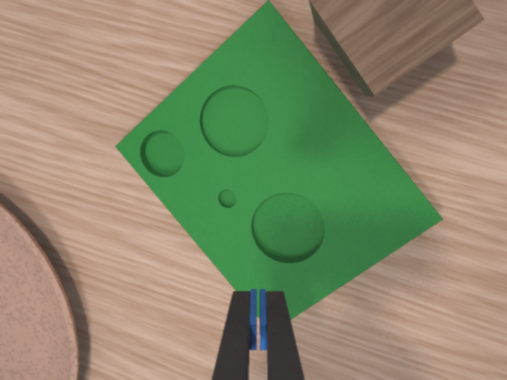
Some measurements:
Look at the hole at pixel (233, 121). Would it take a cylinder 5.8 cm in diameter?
No

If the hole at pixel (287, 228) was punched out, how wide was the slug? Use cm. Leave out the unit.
3.8

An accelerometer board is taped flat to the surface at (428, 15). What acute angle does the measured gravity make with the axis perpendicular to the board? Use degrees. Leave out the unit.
0

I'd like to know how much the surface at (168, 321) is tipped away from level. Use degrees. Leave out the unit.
0

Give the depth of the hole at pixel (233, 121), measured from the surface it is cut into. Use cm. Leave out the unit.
0.5

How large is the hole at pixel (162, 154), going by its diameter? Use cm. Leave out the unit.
2.5

